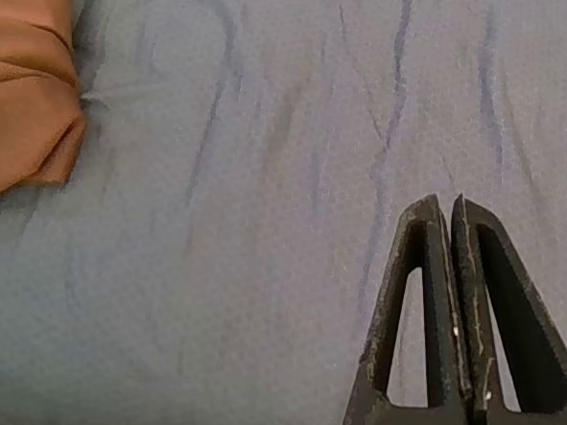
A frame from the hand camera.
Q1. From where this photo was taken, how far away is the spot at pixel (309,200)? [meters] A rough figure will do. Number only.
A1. 0.38

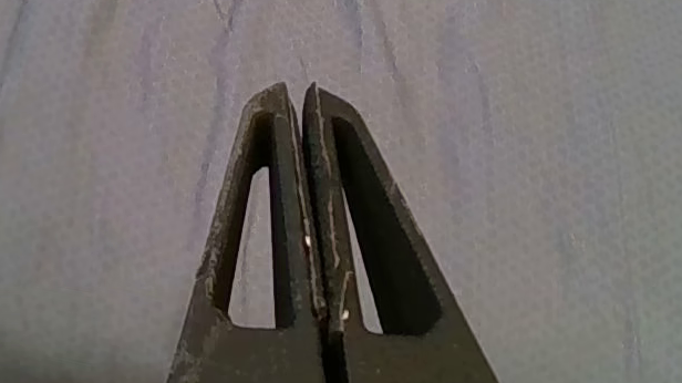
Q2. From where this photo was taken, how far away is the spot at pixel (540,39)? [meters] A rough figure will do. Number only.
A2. 0.39

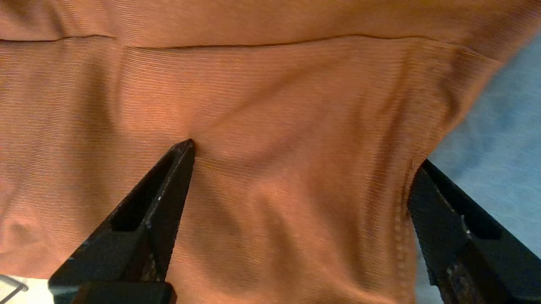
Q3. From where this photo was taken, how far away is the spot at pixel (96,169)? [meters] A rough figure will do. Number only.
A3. 0.12

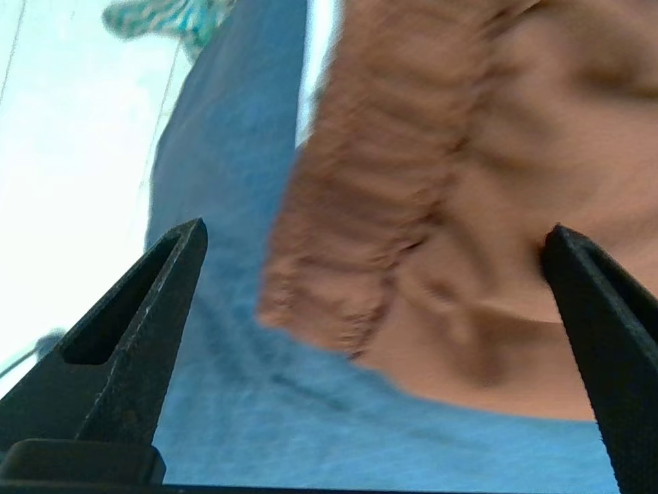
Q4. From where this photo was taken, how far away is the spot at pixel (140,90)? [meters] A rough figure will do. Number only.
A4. 0.71

